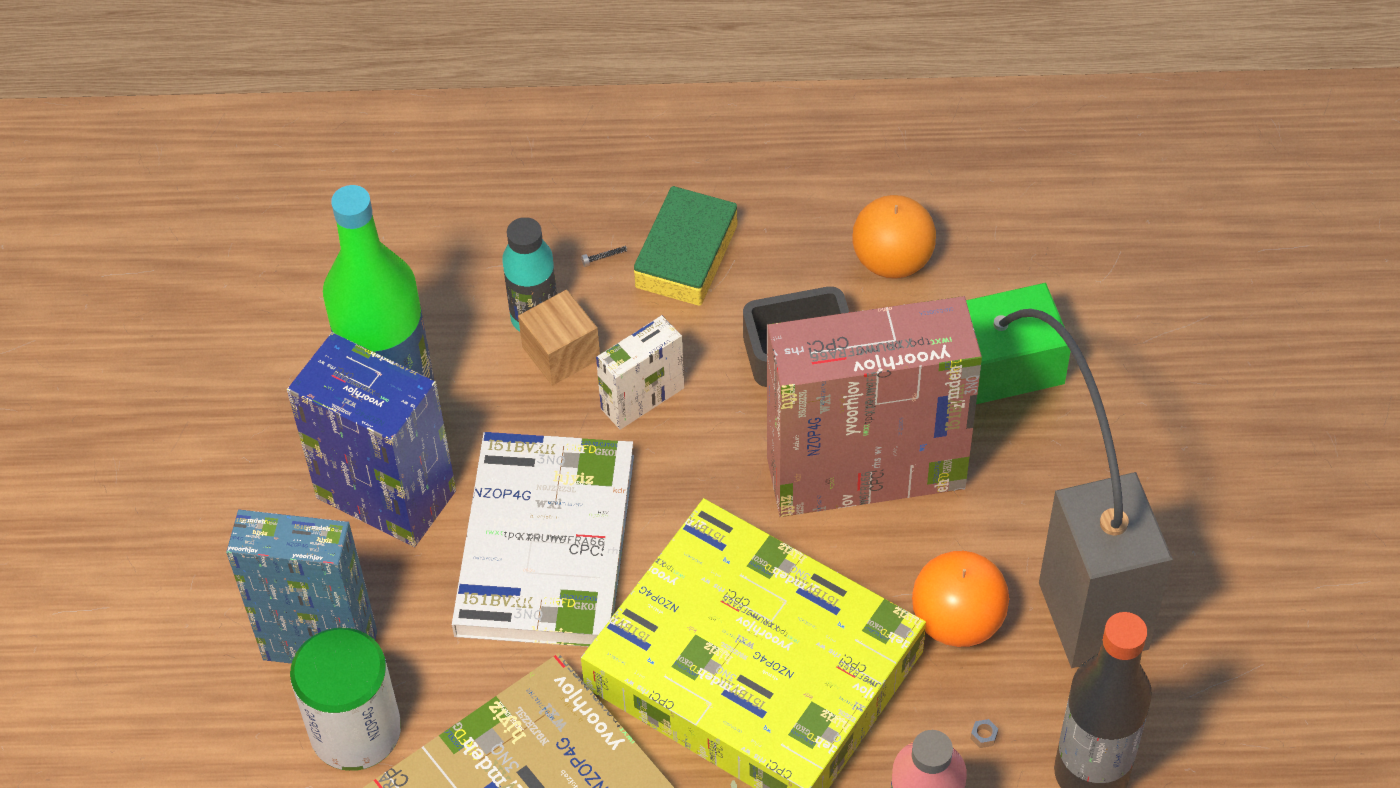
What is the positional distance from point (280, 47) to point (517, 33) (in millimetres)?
316

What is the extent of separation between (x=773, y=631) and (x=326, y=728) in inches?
14.22

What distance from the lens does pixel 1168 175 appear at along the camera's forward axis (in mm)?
2377

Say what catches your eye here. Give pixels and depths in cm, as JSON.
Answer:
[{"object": "nut", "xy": [984, 726], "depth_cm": 206.0}]

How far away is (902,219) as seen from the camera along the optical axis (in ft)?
7.442

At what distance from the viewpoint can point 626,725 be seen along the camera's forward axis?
81.61 inches

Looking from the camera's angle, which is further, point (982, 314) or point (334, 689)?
point (982, 314)

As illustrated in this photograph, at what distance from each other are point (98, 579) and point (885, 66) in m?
1.548

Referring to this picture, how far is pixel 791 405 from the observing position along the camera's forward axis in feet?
6.689

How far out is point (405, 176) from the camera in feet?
7.854

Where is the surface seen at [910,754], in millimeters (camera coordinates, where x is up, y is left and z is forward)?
(-270, -158, 1925)

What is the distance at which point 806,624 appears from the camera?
2.061 m

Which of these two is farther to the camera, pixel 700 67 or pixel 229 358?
pixel 700 67

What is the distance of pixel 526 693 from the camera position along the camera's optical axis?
206.0 cm

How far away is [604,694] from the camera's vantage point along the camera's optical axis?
207.8 cm

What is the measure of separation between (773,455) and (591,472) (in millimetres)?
157

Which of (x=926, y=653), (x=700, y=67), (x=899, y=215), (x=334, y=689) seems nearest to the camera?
(x=334, y=689)

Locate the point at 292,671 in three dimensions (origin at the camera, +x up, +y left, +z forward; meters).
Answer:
(-0.214, 0.315, 1.984)
